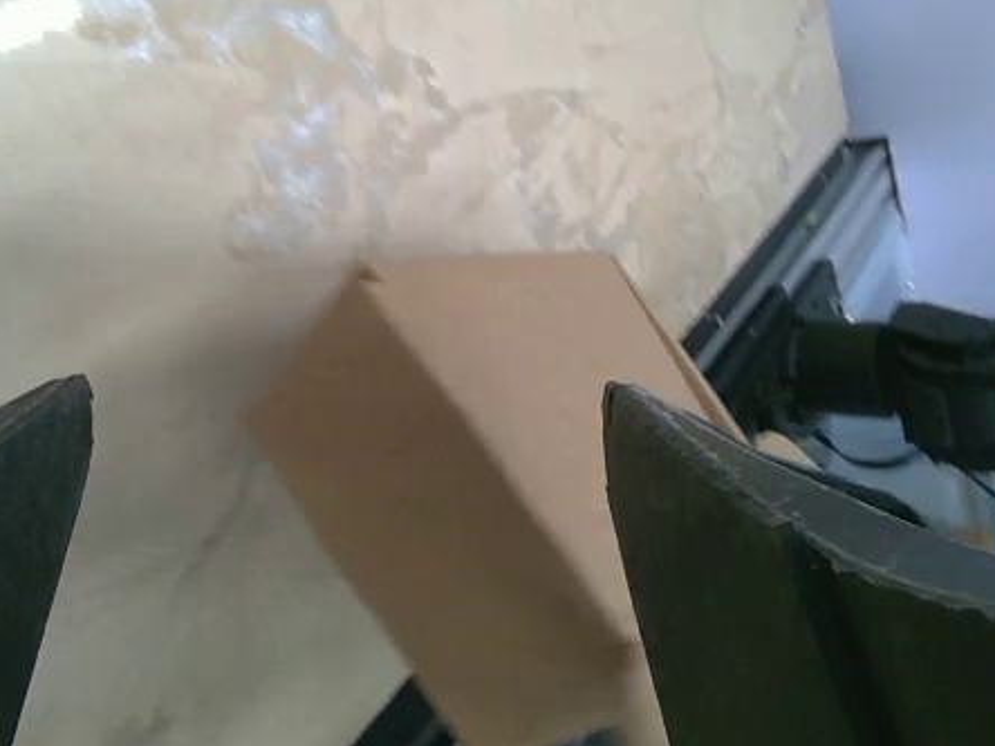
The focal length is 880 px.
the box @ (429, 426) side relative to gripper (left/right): Right.
